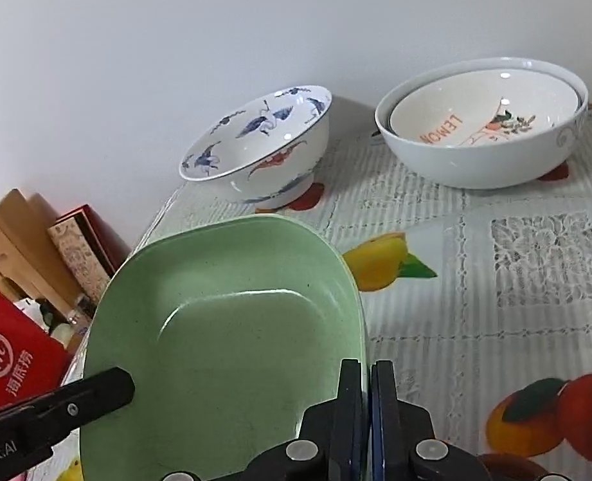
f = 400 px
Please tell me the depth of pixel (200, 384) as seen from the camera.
17 cm
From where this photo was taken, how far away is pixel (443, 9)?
35 cm
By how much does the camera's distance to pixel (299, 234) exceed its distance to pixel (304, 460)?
9 cm
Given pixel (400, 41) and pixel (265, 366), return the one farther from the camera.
pixel (400, 41)
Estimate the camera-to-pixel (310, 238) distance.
16 cm
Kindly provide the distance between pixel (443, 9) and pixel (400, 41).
6 cm
